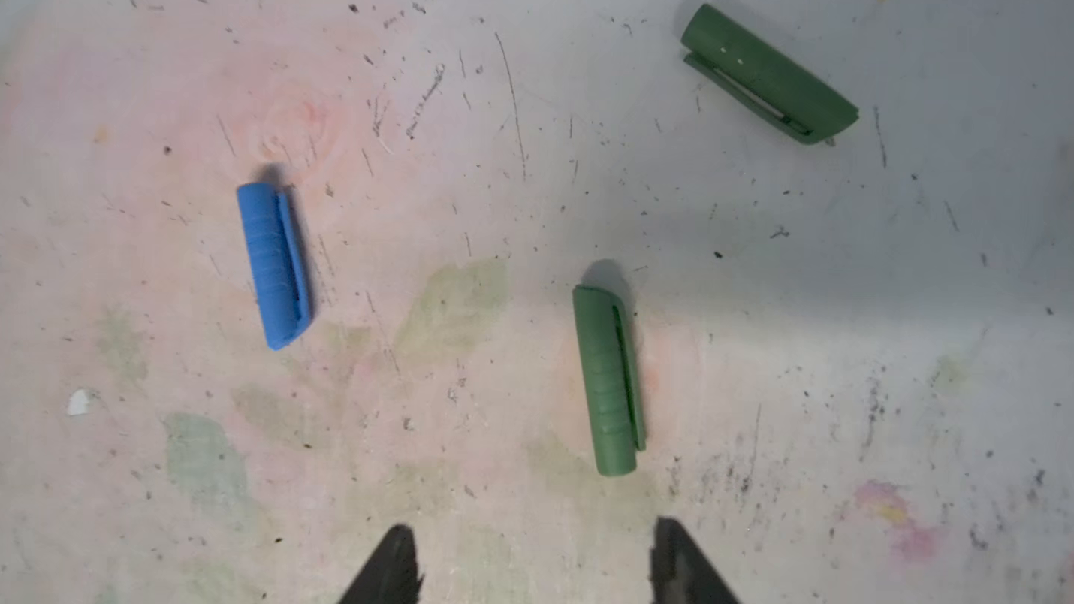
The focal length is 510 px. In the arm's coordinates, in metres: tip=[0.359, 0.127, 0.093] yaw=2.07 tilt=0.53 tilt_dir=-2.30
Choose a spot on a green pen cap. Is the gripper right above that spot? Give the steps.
Green pen cap: at (602, 327)
Where the gripper would land: (569, 420)
Gap right in the picture ≈ 0.013 m
Gap up in the picture ≈ 0.032 m
Picture right, in the arm's axes = (cos(yaw), sin(yaw)) = (cos(2.07), sin(2.07)) = (-0.479, 0.878)
Picture up, in the arm's axes = (-sin(yaw), cos(yaw)) = (-0.878, -0.479)
Move = gap right · picture right + gap up · picture up = 0.013 · (-0.479, 0.878) + 0.032 · (-0.878, -0.479) = (-0.034, -0.004) m
Goal = tip + move = (0.359, 0.127) + (-0.034, -0.004) = (0.325, 0.123) m
Distance to move = √((-0.034)² + (-0.004)²) = 0.034 m
Lined up (within 0.02 m)? 0.034 ≥ 0.02, so no
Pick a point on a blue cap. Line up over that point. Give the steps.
Blue cap: at (272, 243)
Where the gripper would land: (569, 420)
Gap right in the picture ≈ -0.109 m
Gap up in the picture ≈ 0.059 m
Picture right, in the arm's axes = (cos(yaw), sin(yaw)) = (cos(2.07), sin(2.07)) = (-0.479, 0.878)
Picture up, in the arm's axes = (-sin(yaw), cos(yaw)) = (-0.878, -0.479)
Move = gap right · picture right + gap up · picture up = -0.109 · (-0.479, 0.878) + 0.059 · (-0.878, -0.479) = (0.000, -0.124) m
Goal = tip + move = (0.359, 0.127) + (0.000, -0.124) = (0.359, 0.003) m
Distance to move = √(0.000² + (-0.124)²) = 0.124 m
Lined up before moving (within 0.02 m)? 0.124 ≥ 0.02, so no
